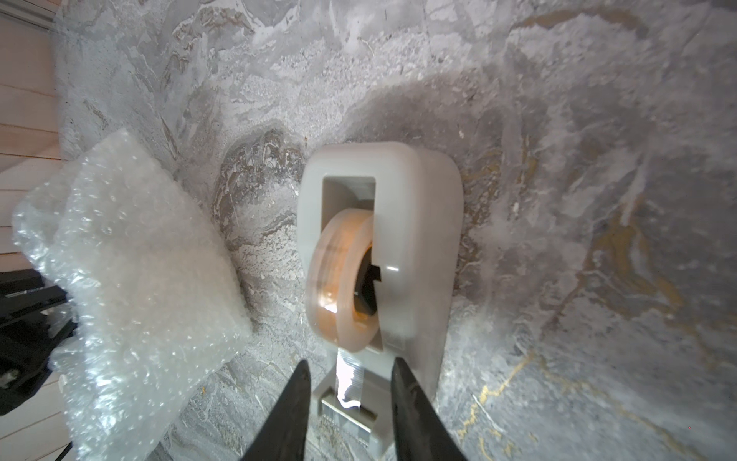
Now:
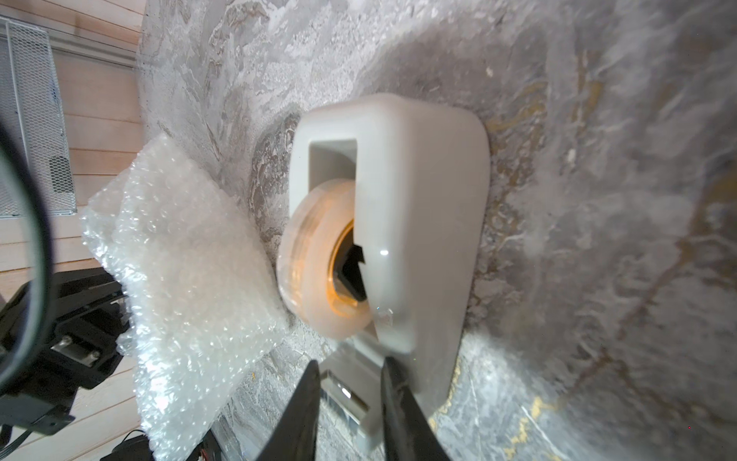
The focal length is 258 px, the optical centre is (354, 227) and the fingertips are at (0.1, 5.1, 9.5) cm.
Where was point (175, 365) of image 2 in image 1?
[131, 379]
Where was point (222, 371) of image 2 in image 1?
[179, 383]
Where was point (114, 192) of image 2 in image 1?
[58, 187]
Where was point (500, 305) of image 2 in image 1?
[460, 315]
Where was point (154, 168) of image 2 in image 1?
[113, 166]
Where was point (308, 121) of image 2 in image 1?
[323, 155]
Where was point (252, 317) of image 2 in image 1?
[217, 325]
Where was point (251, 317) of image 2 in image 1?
[216, 325]
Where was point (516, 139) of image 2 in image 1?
[478, 189]
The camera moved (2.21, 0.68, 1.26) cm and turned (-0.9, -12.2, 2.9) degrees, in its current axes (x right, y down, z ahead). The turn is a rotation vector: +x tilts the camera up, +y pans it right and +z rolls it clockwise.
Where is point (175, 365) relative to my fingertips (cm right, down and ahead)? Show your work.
In image 1: (131, 379)
Lens distortion: small
With the camera's turn undone = (131, 379) rotated by (0.9, 12.2, -2.9) degrees = (221, 362)
Disparity in x = 221 - 175 = 46 px
Pixels from centre = 221 - 354 = -133 px
Depth = (focal length * move right - pixels from centre * move ahead) / disparity = (258 * 2.21 - (-133) * 1.26) / 46 = (570.18 - (-167.58)) / 46 = 737.76 / 46 = 16.0 cm
Right of the camera ≈ -11.1 cm
Down from the camera ≈ 8.0 cm
Offset = (right, down, depth) - fingertips = (-11.1, 8.0, 16.0) - (0.1, 5.1, 9.5) = (-11.2, 2.9, 6.5) cm
Between the fingers? no
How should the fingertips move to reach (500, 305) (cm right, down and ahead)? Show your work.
In image 1: (460, 315)
Lens distortion: small
With the camera's turn undone = (460, 315) rotated by (0.9, 12.2, -2.9) degrees = (536, 314)
Disparity in x = 536 - 500 = 36 px
Pixels from centre = 536 - 354 = 182 px
Depth = (focal length * move right - pixels from centre * move ahead) / disparity = (258 * 2.21 - 182 * 1.26) / 36 = (570.18 - 229.32) / 36 = 340.86 / 36 = 9.5 cm
Right of the camera ≈ 5.4 cm
Down from the camera ≈ 2.7 cm
Offset = (right, down, depth) - fingertips = (5.4, 2.7, 9.5) - (0.1, 5.1, 9.5) = (5.3, -2.4, 0.0) cm
Between the fingers? no
